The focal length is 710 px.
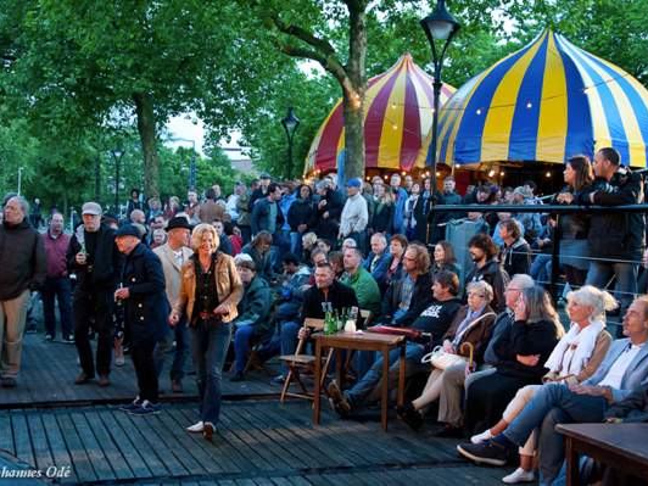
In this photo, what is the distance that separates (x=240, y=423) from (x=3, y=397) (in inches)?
103

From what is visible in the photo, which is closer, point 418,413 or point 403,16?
point 418,413

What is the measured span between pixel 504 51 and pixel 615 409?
1215 inches

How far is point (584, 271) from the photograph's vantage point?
7117 mm

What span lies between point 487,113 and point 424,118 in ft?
21.3

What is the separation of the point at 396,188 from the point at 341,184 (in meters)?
3.52

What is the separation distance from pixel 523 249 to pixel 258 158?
1406 inches

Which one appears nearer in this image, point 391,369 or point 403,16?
point 391,369

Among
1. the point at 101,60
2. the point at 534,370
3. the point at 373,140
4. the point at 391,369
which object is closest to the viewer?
the point at 534,370

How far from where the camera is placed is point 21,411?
7102mm

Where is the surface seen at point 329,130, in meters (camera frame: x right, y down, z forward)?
(0.22, -4.50, 28.64)

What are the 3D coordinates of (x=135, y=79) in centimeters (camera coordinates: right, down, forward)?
(-656, -569, 2489)

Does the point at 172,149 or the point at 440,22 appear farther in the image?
the point at 172,149

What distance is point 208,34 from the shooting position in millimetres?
26422

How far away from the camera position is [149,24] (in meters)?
25.6

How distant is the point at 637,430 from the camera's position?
4027 millimetres

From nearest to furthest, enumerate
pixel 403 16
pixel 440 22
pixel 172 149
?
pixel 440 22 → pixel 403 16 → pixel 172 149

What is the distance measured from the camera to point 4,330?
815 centimetres

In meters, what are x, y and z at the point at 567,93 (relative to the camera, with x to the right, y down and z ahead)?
(7.00, -4.32, 20.58)

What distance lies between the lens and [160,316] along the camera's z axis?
7.25 metres

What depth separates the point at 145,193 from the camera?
27906mm

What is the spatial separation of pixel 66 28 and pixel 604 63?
17.5 metres

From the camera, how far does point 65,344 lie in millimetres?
11008
